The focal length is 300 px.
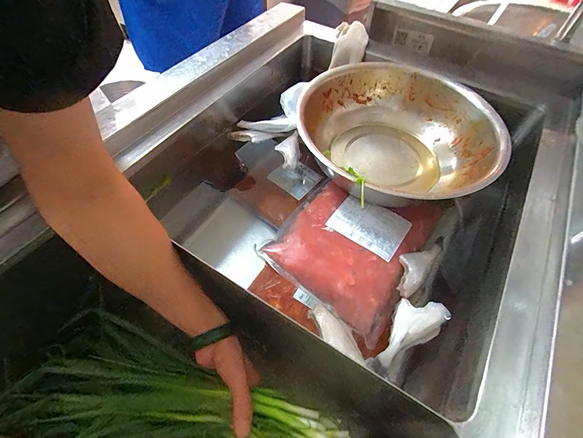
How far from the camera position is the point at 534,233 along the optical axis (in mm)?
359

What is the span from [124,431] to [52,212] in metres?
0.239

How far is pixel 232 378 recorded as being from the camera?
33.2cm

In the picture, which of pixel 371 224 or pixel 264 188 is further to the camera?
pixel 264 188

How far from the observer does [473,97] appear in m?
0.489

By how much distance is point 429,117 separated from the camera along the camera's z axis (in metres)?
0.540

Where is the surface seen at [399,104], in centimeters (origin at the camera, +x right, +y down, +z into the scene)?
(20.2, -21.4, 55.7)

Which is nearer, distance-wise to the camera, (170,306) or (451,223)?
(170,306)

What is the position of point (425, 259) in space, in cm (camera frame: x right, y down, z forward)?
(18.2, 5.5, 40.4)

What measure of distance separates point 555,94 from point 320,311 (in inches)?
22.73

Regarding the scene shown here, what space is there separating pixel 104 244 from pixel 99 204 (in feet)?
0.146

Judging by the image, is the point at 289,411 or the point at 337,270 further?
the point at 337,270

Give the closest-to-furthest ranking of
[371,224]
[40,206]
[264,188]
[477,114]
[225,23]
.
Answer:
1. [40,206]
2. [371,224]
3. [477,114]
4. [264,188]
5. [225,23]

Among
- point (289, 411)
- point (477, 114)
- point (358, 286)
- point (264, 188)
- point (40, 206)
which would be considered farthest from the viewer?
point (264, 188)

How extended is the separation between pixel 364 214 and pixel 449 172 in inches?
6.45

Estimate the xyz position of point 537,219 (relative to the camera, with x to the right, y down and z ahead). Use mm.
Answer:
(308, 0, 374)

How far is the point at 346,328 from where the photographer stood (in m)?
0.350

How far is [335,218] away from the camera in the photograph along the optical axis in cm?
43.8

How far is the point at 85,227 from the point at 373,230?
1.111ft

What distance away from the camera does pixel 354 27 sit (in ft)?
1.903

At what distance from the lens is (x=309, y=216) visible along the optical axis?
0.440m

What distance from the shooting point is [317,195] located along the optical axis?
46.8 cm

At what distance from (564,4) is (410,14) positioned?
24.43 inches
